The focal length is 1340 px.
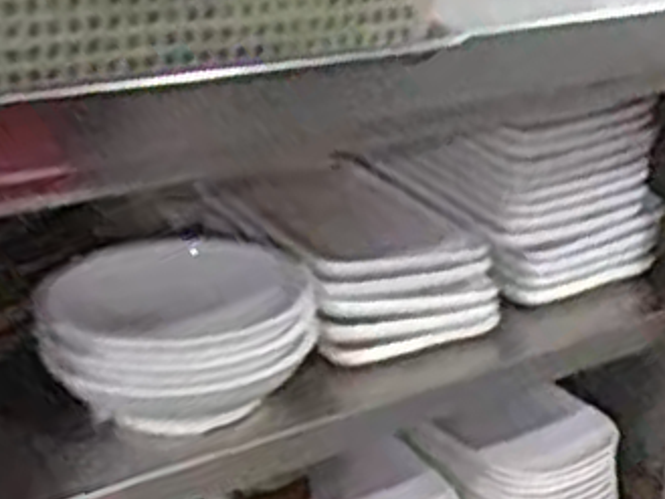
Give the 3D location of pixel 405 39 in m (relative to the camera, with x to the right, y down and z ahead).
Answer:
(0.049, -0.139, 0.900)

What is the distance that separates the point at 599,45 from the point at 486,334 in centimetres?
33.8

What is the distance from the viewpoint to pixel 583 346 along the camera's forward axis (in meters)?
1.37

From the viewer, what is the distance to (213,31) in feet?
2.79

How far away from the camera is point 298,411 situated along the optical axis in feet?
3.91

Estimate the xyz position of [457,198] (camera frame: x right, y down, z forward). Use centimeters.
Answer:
(11.7, -4.7, 125.5)

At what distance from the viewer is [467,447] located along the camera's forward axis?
1444mm

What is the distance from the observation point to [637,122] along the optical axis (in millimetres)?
1361

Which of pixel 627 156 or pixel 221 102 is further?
pixel 627 156

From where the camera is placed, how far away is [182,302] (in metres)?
1.25

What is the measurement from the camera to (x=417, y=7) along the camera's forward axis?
899 millimetres

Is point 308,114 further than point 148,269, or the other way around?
point 148,269

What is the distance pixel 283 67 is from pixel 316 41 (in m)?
0.03

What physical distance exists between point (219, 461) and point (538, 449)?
478 mm

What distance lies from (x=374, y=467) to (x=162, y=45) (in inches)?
25.56

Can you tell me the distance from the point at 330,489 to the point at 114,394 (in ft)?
1.05

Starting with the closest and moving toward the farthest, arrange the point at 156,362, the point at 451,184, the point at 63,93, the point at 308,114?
the point at 63,93 → the point at 308,114 → the point at 156,362 → the point at 451,184

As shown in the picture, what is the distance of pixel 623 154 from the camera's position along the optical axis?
53.72 inches

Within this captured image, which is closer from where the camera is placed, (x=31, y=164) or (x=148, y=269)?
(x=31, y=164)

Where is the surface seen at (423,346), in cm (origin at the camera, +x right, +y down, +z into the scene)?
(8.6, 9.2, 126.4)

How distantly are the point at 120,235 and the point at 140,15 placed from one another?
1.529ft

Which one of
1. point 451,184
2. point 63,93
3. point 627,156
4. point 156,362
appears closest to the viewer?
point 63,93

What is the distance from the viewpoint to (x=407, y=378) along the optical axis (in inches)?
49.47
